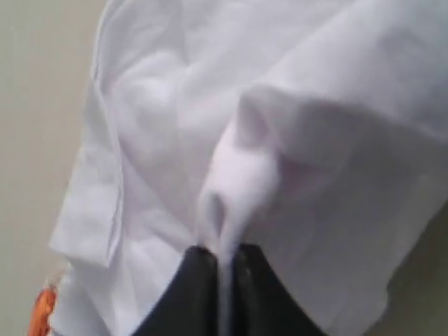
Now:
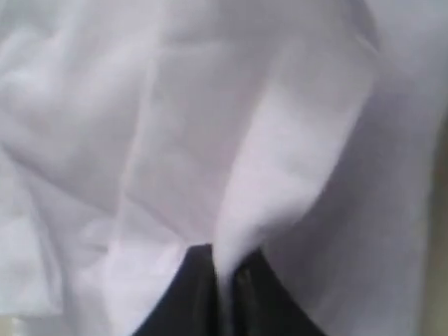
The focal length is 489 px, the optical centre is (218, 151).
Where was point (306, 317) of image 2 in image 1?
on the gripper
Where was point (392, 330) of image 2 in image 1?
out of view
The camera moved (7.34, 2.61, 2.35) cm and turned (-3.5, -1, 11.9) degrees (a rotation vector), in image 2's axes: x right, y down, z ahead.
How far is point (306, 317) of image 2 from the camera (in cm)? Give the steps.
In image 1: it moves with the camera, so can't triangulate
Estimated depth ≈ 8.3 cm
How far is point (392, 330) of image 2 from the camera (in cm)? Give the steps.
In image 1: out of view, so can't triangulate
Estimated depth ≈ 14.0 cm
